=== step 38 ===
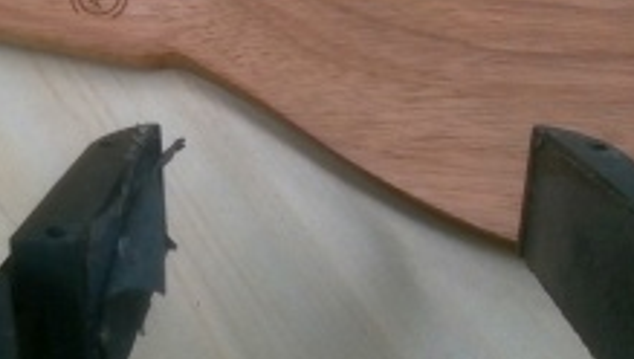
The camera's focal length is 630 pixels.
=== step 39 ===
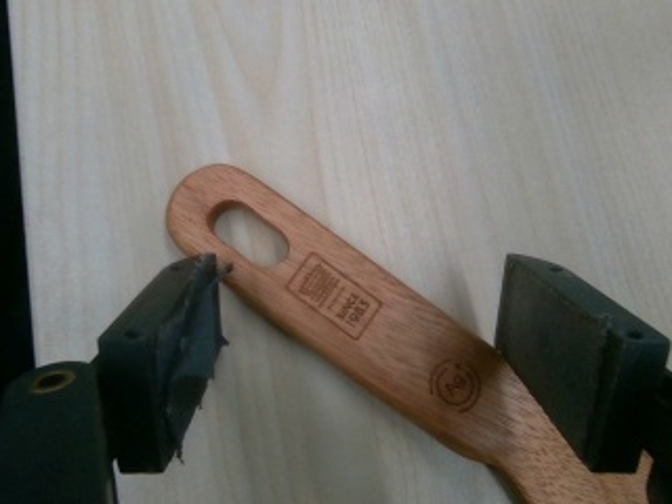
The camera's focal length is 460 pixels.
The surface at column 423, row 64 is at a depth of 12.8 cm.
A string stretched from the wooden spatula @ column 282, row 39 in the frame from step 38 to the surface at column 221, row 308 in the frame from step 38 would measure 5.9 cm.
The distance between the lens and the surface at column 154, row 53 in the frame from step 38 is 13.2 cm.
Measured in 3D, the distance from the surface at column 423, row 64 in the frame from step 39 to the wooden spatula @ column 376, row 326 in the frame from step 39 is 7.5 cm.
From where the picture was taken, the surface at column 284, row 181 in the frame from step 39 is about 11.6 cm away.
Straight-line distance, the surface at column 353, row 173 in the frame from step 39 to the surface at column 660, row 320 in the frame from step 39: 9.0 cm.
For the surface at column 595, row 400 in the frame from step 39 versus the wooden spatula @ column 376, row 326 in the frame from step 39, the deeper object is the wooden spatula @ column 376, row 326 in the frame from step 39.
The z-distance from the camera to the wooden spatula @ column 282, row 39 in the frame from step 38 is 13.7 cm.
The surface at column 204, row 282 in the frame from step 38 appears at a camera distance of 12.7 cm.
